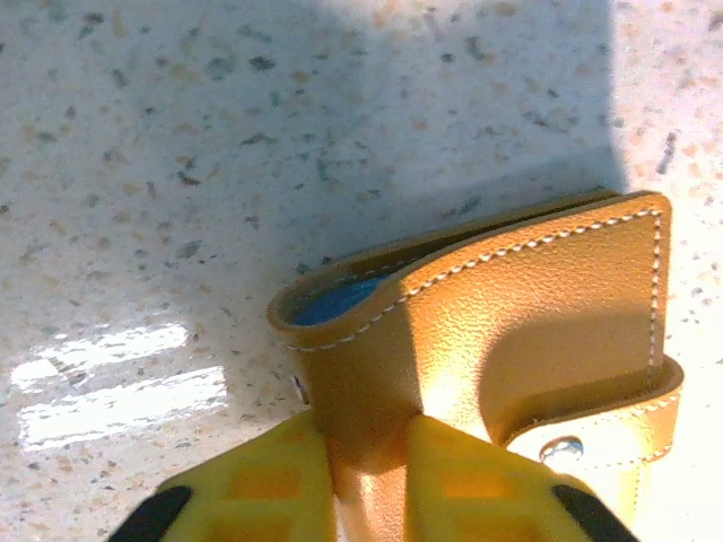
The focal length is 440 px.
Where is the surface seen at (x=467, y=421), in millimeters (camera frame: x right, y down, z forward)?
(21, 30, 91)

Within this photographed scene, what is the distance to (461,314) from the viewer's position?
82mm

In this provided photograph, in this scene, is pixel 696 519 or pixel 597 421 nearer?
pixel 597 421

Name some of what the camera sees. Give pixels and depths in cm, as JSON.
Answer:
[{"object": "case", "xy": [508, 328], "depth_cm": 8.5}]

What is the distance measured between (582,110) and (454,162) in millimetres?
26

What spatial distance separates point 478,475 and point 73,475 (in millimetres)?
86

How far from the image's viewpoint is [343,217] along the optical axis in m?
0.082

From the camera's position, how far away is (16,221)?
72 millimetres

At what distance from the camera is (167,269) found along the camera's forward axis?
8.0 centimetres

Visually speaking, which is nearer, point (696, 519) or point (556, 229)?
point (556, 229)

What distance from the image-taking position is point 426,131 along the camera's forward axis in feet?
0.256

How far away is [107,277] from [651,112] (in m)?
0.106

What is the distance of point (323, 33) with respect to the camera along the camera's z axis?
0.069 metres

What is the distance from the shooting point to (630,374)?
0.095 m

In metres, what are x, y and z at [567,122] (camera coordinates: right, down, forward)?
(0.038, -0.029, 0.082)

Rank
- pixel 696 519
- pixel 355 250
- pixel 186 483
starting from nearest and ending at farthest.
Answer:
pixel 186 483 < pixel 355 250 < pixel 696 519

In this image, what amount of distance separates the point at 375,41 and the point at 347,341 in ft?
0.161

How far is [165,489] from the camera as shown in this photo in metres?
0.063
